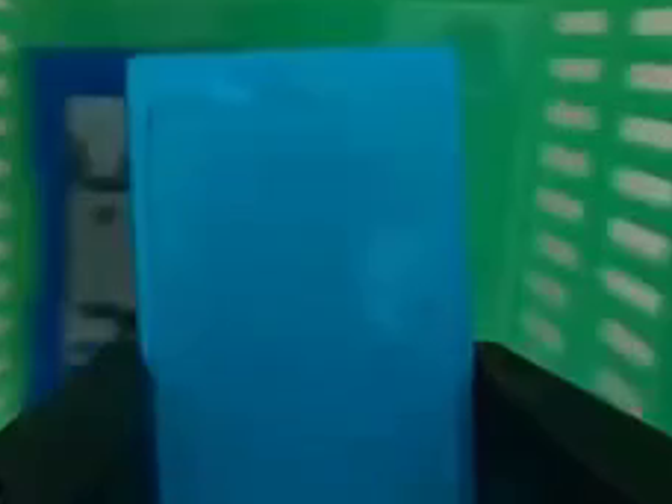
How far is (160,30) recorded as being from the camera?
0.16 m

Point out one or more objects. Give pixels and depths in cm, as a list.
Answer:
- blue flat block (293, 319): 9.0 cm

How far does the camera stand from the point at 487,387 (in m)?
0.10

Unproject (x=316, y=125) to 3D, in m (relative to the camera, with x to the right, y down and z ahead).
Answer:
(-0.002, -0.012, 0.089)

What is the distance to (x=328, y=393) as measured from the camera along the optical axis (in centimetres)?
9.1

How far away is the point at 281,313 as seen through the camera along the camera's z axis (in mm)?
90

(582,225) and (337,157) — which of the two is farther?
(582,225)

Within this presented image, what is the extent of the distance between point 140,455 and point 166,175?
2.6 centimetres

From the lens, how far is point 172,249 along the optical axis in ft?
0.29

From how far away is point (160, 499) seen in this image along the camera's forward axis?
8.9 cm

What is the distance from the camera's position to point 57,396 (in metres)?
0.09

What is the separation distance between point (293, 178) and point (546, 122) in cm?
8.0

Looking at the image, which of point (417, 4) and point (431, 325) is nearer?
point (431, 325)

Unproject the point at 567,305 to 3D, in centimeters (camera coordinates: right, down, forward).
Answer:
(3.5, 0.8, 15.5)

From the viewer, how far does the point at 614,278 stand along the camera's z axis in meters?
0.14
